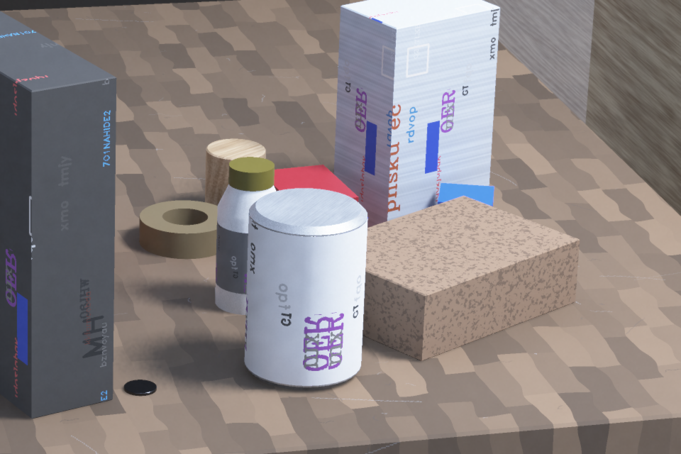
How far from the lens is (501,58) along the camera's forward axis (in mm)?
2463

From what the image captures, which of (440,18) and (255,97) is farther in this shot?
(255,97)

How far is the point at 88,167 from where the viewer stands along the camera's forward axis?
5.698ft

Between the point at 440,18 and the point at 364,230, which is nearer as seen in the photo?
the point at 364,230

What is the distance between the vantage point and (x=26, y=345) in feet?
5.779

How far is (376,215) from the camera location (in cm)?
206.6

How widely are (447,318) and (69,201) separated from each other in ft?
0.923

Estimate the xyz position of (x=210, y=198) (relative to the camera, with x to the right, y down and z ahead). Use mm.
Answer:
(-93, -20, 2087)

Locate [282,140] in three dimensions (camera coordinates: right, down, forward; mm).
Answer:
(-45, -66, 2253)

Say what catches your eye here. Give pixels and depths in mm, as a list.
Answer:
- box (462, 276): 1890 mm
- can (305, 288): 1799 mm

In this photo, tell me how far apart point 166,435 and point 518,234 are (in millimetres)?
325

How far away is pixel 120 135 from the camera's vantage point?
7.385 ft

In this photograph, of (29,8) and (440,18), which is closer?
(440,18)

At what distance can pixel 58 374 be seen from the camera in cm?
177.4

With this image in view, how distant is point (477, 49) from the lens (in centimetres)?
206.0

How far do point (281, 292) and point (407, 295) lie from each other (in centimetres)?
10.4

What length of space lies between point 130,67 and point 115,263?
42.5 centimetres

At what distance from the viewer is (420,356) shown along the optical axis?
187.6cm
